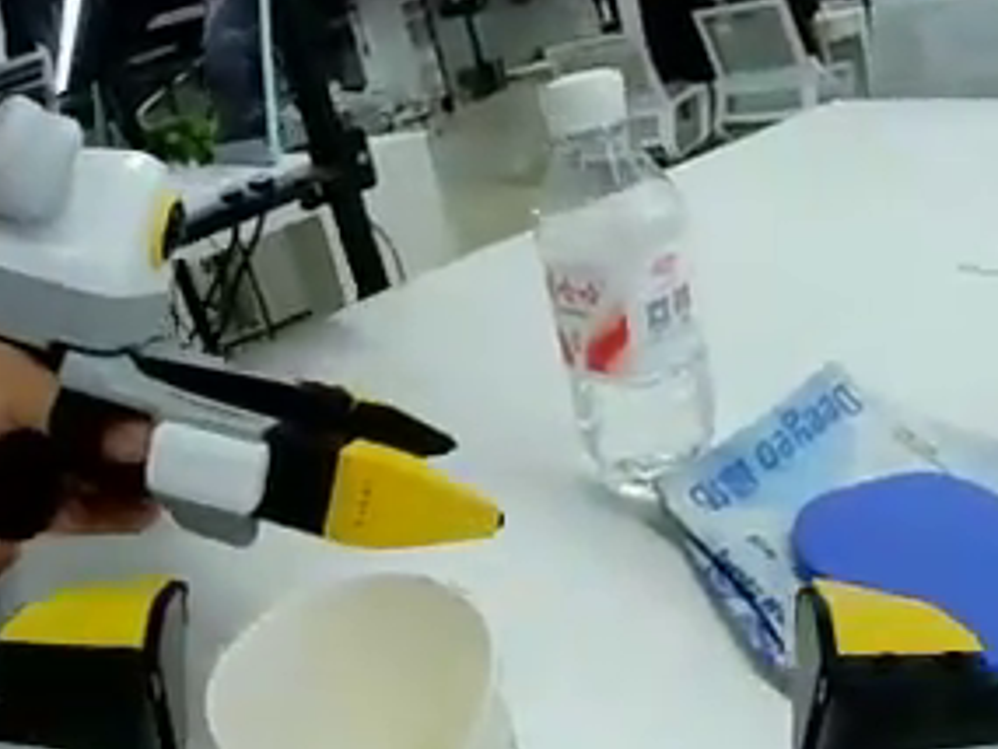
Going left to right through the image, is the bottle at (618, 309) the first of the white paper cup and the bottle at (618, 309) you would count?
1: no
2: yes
1
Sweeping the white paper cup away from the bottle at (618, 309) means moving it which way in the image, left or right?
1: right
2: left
2
